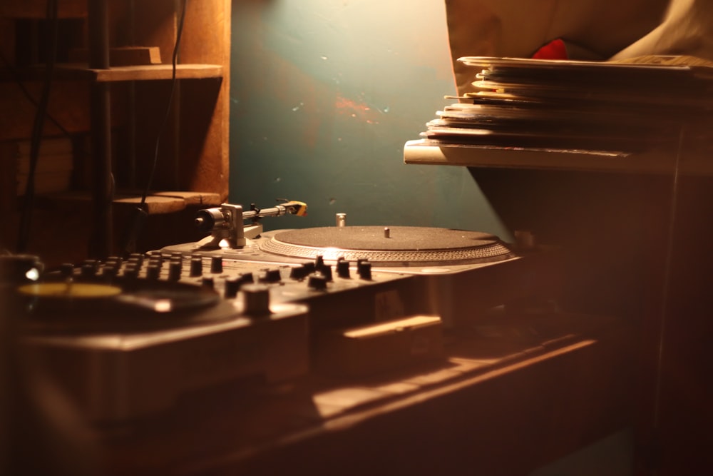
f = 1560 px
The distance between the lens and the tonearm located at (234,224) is 7 ft.
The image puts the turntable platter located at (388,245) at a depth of 7 ft.
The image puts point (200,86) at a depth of 8 ft.
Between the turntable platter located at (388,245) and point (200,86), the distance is 2 ft.
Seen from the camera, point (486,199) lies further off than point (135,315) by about 3 ft.
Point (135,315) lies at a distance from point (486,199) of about 3 ft.
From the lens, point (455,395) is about 6 ft away.
